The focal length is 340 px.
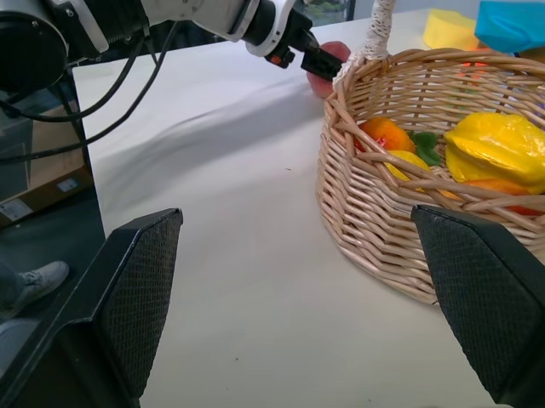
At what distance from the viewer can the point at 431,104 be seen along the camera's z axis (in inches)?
12.31

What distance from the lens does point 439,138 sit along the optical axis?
1.093 ft

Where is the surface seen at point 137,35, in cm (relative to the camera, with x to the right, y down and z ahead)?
(-11.0, -14.1, 27.9)

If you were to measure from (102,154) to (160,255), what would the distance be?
0.32 m

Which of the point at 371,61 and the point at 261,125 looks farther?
the point at 261,125

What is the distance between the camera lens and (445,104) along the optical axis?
0.31m

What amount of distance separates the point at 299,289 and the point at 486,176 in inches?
6.80

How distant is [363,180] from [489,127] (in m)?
0.15

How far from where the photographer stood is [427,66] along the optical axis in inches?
11.40

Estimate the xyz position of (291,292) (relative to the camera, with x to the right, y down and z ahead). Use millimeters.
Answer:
(16, 60, 226)

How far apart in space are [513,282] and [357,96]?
239 millimetres

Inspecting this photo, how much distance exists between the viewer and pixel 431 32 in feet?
1.87

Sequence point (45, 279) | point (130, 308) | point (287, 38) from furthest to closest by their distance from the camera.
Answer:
1. point (45, 279)
2. point (287, 38)
3. point (130, 308)

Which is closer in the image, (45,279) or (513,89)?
(513,89)

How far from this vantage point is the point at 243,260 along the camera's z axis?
24.7 centimetres

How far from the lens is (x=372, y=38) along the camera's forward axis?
0.838 ft

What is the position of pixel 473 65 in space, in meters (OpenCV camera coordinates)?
(0.175, -0.118, 0.284)

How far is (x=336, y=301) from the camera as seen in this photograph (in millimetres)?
220

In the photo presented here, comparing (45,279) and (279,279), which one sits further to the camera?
(45,279)

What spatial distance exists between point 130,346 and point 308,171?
27.3cm

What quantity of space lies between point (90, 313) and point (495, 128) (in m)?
0.31

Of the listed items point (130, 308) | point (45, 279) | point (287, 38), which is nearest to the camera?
point (130, 308)

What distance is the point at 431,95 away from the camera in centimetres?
30.7
